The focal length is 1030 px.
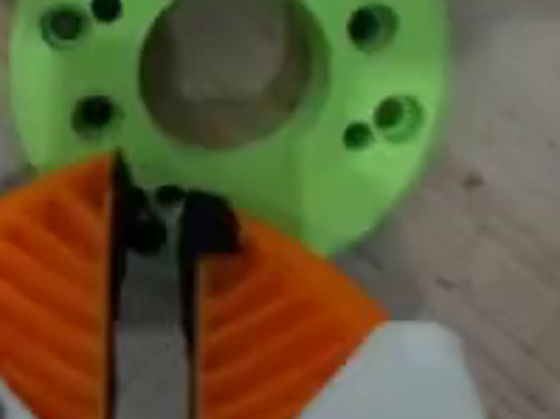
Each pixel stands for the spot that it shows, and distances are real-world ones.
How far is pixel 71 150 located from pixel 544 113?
4.16 inches

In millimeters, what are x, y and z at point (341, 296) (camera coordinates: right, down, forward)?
(10, 15, 178)

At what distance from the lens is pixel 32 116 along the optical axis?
195 mm

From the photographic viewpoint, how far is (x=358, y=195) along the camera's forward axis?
22.3cm

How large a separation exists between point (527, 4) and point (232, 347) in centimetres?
10.9

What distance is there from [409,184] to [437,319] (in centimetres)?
3.2

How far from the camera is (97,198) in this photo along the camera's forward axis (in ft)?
0.588

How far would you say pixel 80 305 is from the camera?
0.164 meters

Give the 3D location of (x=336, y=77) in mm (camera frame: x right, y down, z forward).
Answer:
(11, -26, 207)

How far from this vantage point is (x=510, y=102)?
0.766ft

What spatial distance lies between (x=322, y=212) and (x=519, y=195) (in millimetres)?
47

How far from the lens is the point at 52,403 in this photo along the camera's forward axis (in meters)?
0.144

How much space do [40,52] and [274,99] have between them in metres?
0.052

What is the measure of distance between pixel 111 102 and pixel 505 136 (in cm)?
8.9

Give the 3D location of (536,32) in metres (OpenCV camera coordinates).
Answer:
(0.054, -0.039, 0.231)

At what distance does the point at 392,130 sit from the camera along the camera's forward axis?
0.220 m

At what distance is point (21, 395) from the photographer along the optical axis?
5.66 inches

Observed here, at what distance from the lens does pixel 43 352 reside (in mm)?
154
